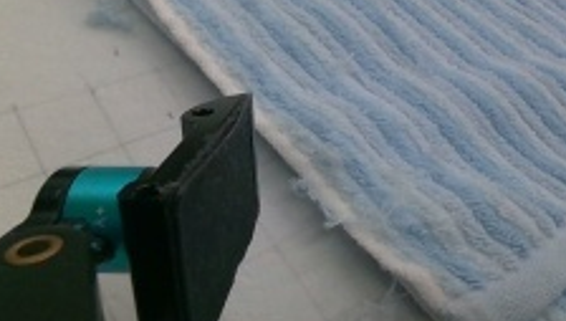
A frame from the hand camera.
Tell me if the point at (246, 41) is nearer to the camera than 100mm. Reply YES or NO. NO
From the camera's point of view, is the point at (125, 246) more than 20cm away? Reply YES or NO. NO
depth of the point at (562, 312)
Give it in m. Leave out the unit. 0.140
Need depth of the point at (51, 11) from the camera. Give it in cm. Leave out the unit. 18.8
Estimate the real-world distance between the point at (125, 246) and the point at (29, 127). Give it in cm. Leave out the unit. 9.6
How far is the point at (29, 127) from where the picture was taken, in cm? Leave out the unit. 15.8
